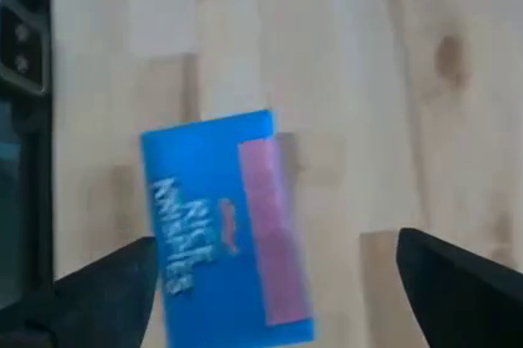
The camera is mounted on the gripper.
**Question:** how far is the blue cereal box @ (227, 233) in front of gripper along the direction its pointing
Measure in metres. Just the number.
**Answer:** 0.01

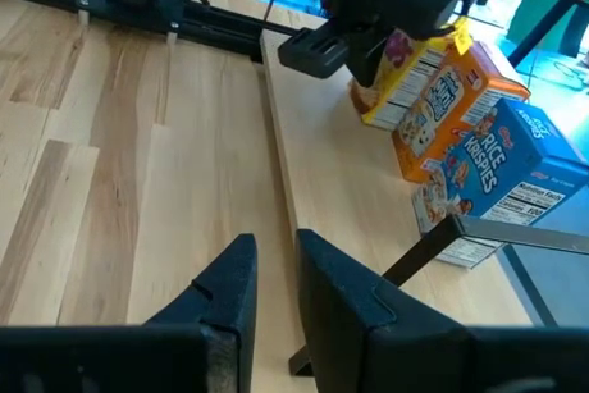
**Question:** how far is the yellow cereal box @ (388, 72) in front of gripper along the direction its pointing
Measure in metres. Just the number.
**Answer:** 0.34

